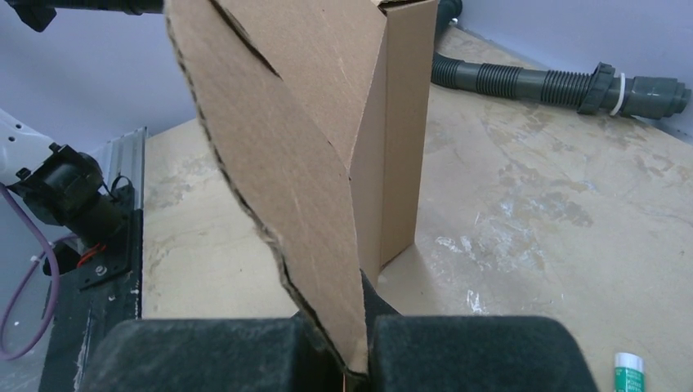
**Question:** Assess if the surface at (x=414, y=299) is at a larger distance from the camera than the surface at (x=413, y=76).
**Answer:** yes

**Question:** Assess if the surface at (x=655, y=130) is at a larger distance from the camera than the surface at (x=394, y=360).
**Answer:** yes

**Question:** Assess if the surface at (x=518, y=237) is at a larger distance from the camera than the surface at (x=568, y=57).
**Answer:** no

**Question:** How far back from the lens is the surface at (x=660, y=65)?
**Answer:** around 0.463 metres

